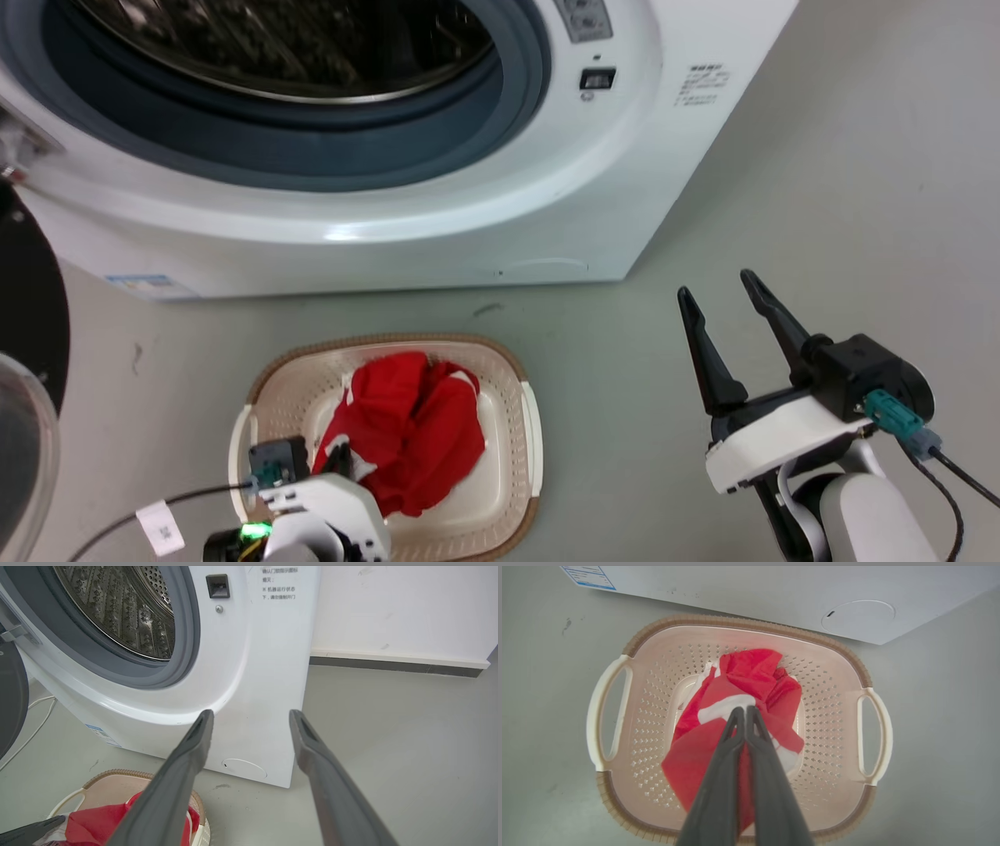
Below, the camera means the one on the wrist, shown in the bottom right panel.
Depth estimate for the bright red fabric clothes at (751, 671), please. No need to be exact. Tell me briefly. Depth: 26 cm.
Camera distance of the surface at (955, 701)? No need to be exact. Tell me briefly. Estimated at 45 cm.
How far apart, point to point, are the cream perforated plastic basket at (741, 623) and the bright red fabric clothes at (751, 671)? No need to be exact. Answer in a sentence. The distance is about 6 cm.
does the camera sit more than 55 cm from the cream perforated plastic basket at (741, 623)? no
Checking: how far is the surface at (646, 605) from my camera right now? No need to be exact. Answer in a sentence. Its depth is about 37 cm.
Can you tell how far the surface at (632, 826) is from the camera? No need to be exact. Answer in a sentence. That's 18 cm.
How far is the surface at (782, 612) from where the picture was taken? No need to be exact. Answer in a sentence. The camera is 34 cm from the surface at (782, 612).
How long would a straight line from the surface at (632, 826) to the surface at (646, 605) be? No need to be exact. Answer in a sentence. My estimate is 38 cm.
